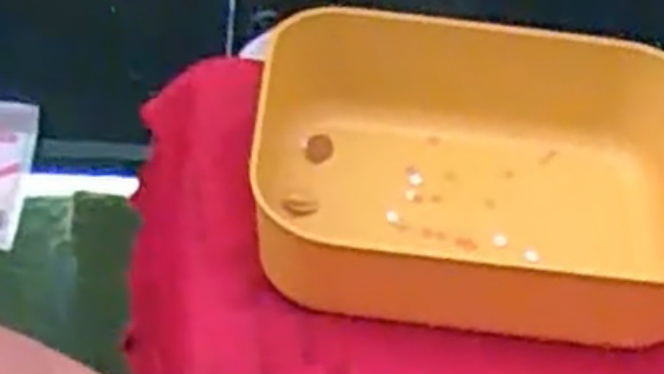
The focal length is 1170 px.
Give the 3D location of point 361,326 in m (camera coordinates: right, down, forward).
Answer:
(0.012, 0.056, 0.475)

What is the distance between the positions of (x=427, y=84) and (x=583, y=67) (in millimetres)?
70

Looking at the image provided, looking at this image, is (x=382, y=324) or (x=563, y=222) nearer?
(x=382, y=324)

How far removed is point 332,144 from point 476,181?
0.07m

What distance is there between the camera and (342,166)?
0.54 meters

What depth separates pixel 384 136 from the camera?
0.56 metres

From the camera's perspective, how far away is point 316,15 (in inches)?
20.72

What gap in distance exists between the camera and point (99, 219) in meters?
1.65

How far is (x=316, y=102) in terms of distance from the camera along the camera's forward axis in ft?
1.82

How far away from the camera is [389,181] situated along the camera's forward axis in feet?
1.75

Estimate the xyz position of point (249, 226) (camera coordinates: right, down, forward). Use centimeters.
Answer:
(-3.5, 1.7, 49.8)

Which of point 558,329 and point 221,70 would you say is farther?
point 221,70

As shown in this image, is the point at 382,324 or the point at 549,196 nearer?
the point at 382,324

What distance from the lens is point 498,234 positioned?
0.53 metres

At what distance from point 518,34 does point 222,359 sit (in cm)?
19.9

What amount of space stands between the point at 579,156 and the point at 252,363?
0.20 meters

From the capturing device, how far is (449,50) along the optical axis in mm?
536

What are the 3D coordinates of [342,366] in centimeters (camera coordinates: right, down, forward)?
(0.4, 7.1, 46.3)

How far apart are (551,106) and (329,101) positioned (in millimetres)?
103

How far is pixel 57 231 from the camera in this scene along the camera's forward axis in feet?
5.27
